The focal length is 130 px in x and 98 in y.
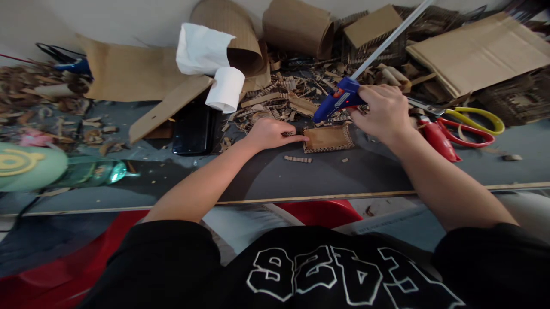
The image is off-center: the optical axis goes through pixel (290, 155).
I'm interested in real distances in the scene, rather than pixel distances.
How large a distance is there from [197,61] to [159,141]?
269mm

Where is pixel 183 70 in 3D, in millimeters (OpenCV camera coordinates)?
(-249, -262, 313)

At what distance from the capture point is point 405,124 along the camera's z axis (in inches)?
8.20

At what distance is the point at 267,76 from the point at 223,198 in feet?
1.279

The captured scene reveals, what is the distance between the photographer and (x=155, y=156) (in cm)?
33.2

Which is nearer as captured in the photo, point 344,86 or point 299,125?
point 344,86

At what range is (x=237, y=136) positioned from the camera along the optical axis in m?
0.322

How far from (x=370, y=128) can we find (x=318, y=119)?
9.4cm

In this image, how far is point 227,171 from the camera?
263mm

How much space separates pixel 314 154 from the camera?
29.2 cm

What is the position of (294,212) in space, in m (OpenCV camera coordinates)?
(0.014, 0.287, 0.505)

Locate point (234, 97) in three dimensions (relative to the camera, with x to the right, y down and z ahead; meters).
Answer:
(-0.129, -0.176, 0.312)

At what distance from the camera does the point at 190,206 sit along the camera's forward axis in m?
0.225

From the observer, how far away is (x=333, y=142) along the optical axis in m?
0.289

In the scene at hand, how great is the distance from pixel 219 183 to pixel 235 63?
454 millimetres

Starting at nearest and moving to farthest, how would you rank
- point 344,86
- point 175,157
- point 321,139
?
point 344,86 → point 321,139 → point 175,157

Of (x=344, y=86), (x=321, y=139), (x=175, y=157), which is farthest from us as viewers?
(x=175, y=157)

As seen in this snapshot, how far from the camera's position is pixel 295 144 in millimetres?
309

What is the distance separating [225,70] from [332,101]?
27.4 cm

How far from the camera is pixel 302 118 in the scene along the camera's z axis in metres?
0.322

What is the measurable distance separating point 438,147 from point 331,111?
235 millimetres
